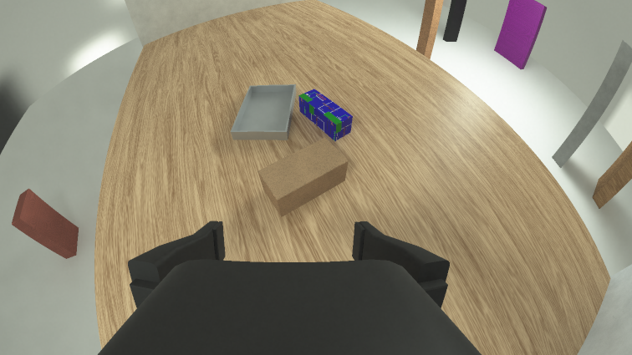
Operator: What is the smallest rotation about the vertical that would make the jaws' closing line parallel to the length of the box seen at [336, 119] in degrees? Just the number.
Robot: 56
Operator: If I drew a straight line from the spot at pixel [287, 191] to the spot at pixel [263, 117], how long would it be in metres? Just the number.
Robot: 0.230
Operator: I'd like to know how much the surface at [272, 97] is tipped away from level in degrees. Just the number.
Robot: 0
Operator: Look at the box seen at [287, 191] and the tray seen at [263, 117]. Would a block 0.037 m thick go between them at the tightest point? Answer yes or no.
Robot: yes
